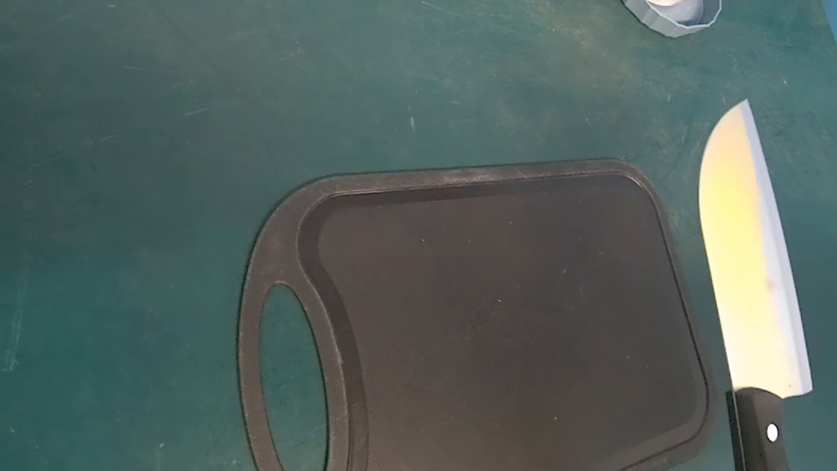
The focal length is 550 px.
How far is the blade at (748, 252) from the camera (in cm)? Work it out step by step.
Physical span ≈ 3.9 cm
Endpoints: (708, 260), (785, 245)
Apparent span = sqrt((785 - 708)^2 + (260 - 245)^2) = 78 px
Distance from the camera = focal length * physical span / apparent span = 550 * 3.9 / 78 = 27.5 cm
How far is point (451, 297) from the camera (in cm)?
32.0
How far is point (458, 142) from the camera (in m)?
0.351
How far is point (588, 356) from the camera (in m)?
0.353
